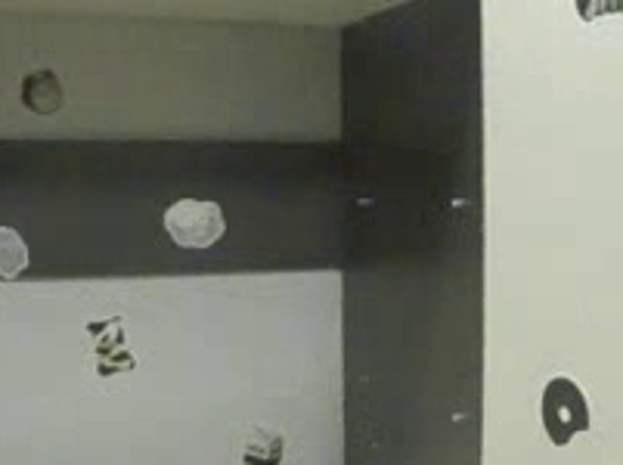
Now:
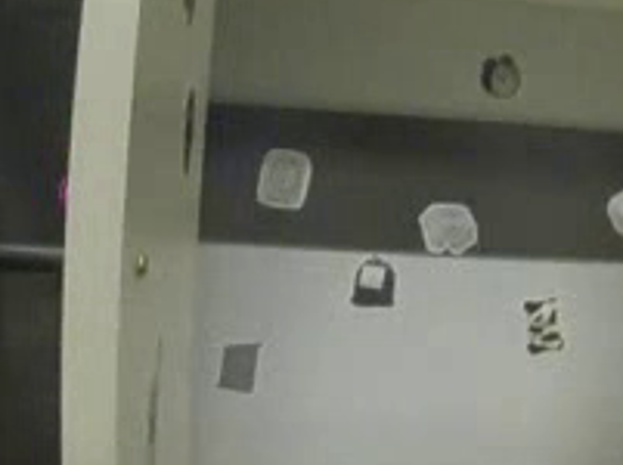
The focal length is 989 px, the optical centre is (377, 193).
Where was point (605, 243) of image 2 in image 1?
[169, 257]
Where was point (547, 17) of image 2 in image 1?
[88, 26]
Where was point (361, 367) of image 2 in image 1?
out of view
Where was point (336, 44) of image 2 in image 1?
out of view
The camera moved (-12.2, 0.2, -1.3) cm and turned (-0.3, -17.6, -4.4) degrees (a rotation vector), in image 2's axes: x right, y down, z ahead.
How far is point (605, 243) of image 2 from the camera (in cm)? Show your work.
In image 1: (169, 257)
Lens distortion: too large to triangulate
Depth by eye ≈ 81.5 cm
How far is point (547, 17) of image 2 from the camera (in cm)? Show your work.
In image 1: (88, 26)
Lens distortion: too large to triangulate
Depth by eye ≈ 81.4 cm
